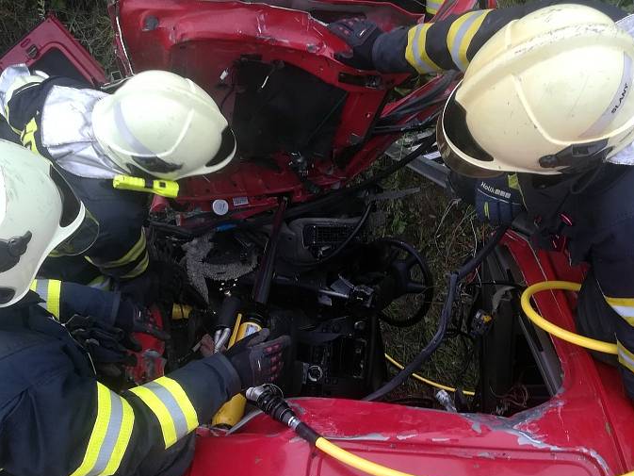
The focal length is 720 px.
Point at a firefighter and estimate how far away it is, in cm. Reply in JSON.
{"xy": [115, 148], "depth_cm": 166.7}
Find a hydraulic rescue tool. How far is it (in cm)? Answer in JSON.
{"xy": [251, 315], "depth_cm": 185.5}
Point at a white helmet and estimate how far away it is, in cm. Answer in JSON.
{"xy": [162, 127], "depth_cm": 164.4}
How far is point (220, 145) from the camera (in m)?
1.771
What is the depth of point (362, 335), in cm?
200.9
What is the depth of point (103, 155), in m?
1.711
